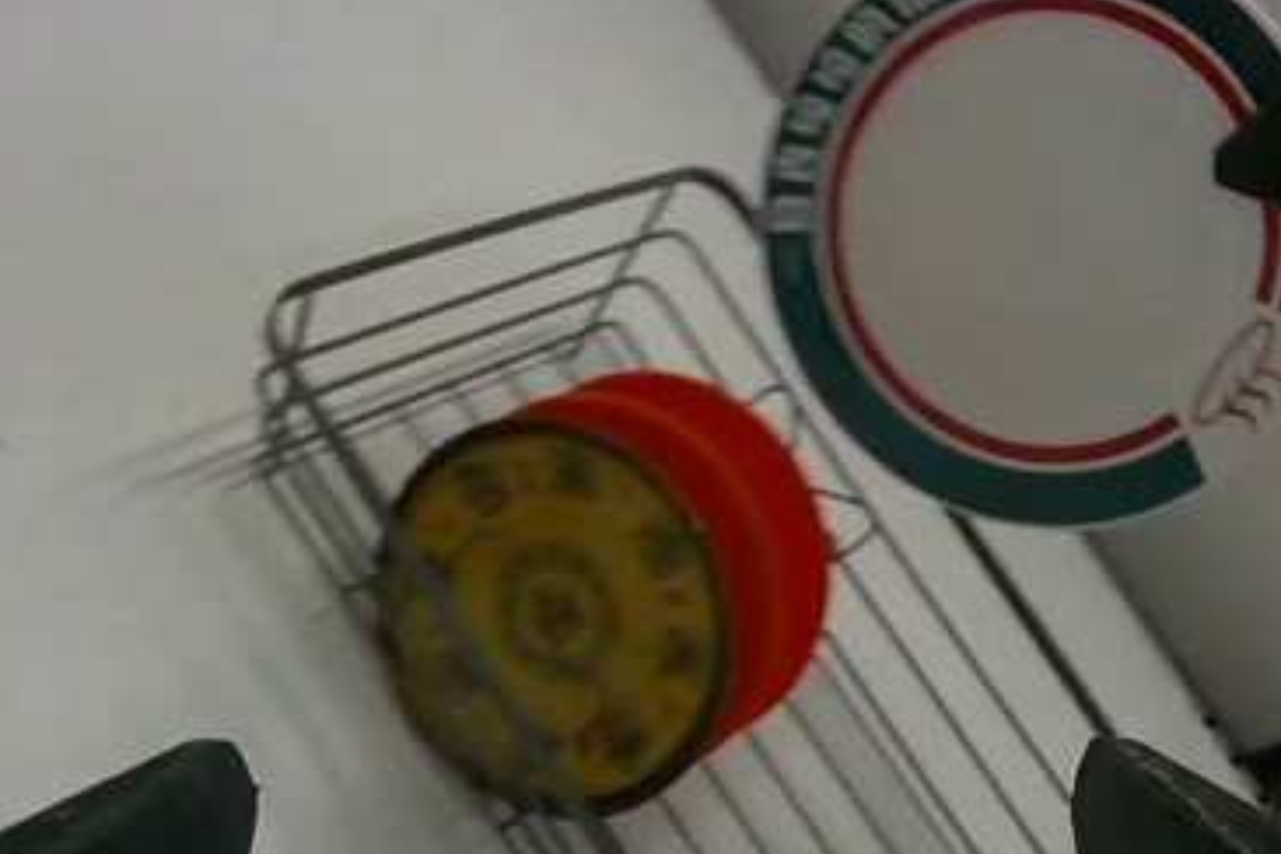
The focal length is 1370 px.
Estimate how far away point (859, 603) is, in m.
0.704
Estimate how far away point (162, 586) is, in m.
0.499
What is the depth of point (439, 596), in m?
0.498
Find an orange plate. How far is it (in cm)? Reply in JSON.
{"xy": [701, 477], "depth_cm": 47.8}
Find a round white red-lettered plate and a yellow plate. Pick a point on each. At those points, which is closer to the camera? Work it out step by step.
Round white red-lettered plate: at (1041, 320), depth ~ 45.5 cm
Yellow plate: at (575, 600), depth ~ 50.1 cm
Comparison: 45.5 < 50.1
Answer: round white red-lettered plate
